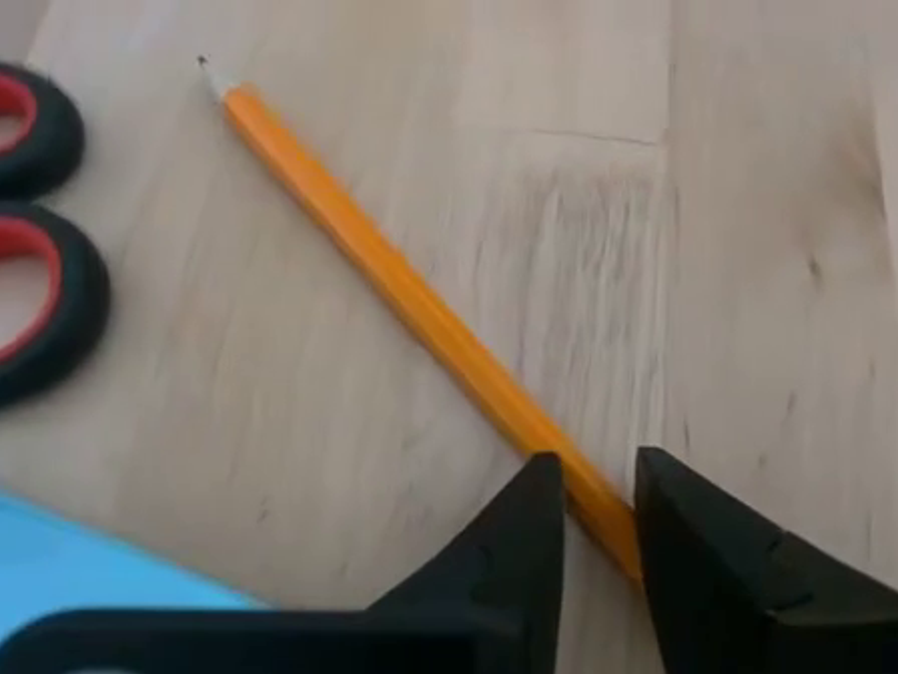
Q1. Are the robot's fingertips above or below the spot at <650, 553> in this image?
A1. In the image, the robot's fingertips are above the spot at <650, 553>.

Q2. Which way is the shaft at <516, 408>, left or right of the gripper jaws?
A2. The shaft at <516, 408>? left.

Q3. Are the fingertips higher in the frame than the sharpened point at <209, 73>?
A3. No.

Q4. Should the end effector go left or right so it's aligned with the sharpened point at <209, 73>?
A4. Easy: left.

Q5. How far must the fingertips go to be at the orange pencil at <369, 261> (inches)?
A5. roughly 2 in

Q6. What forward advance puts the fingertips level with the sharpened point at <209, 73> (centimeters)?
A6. It's 4 cm.

